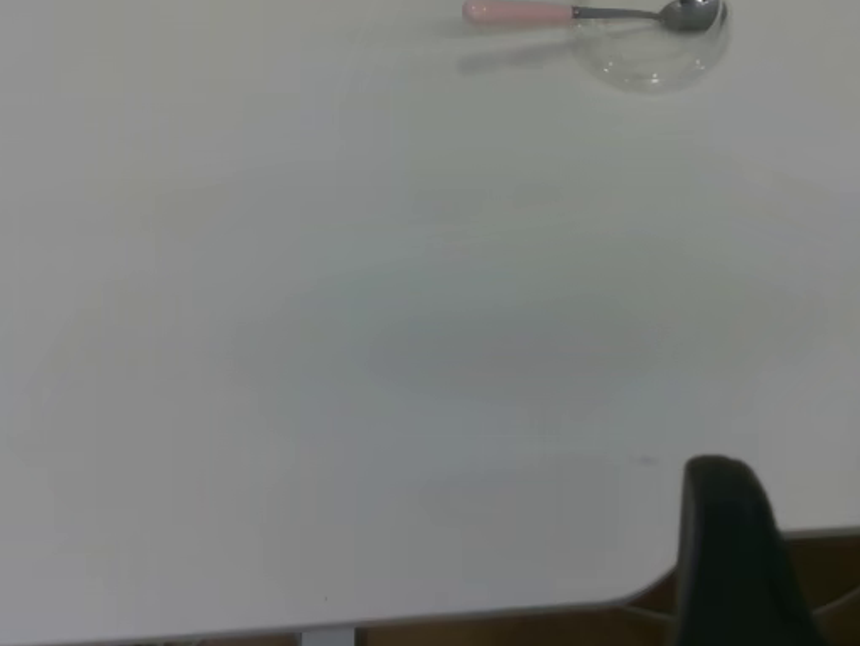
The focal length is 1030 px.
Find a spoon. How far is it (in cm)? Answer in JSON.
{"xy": [693, 12], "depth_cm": 56.7}
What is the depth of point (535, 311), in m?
0.503
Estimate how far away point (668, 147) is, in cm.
53.9
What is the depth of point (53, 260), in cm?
52.0
